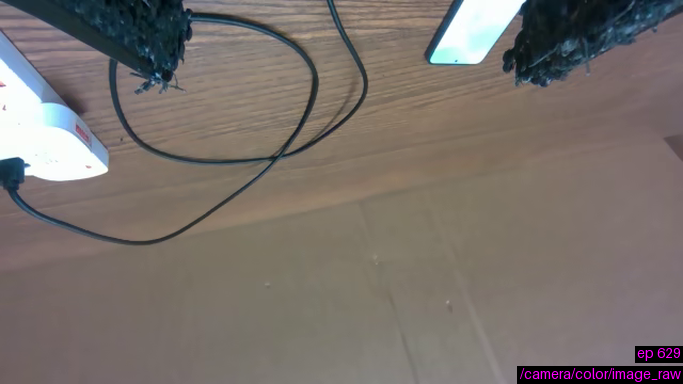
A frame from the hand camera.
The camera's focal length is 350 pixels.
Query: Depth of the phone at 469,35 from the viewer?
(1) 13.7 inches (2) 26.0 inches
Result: 1
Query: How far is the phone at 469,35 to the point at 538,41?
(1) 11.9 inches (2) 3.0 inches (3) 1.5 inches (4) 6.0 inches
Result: 1
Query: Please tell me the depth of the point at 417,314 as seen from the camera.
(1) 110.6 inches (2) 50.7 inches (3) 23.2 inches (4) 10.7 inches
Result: 3
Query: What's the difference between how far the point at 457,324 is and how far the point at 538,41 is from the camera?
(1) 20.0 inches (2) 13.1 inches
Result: 1
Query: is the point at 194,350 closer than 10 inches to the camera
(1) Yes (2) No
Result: 2
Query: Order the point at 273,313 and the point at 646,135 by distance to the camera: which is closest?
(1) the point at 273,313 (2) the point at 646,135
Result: 1
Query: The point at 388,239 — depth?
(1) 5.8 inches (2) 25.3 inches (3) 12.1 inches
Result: 2
